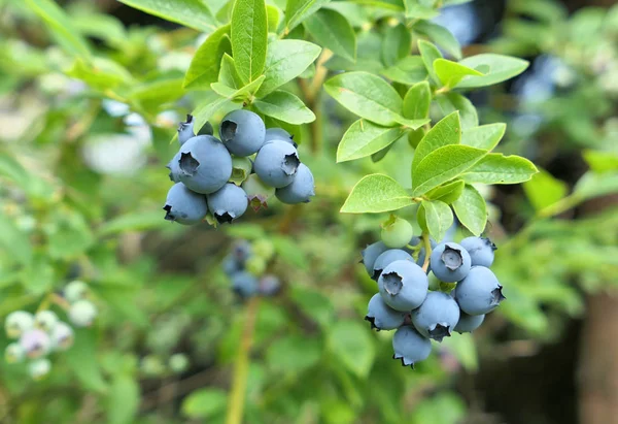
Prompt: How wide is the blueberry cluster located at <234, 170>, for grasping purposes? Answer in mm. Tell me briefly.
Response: Edge to edge, the blueberry cluster located at <234, 170> spans 32mm.

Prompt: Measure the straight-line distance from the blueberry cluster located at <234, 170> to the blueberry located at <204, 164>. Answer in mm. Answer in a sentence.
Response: Going straight from the blueberry cluster located at <234, 170> to the blueberry located at <204, 164> covers 12mm.

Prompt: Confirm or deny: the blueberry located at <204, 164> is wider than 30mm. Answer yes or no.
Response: no

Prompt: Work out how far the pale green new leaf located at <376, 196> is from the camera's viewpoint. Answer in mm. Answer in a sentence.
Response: Relative to the camera, the pale green new leaf located at <376, 196> sits at a depth of 217mm.

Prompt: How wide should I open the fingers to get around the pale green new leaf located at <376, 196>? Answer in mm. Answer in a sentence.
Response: The true width of the pale green new leaf located at <376, 196> is 10mm.

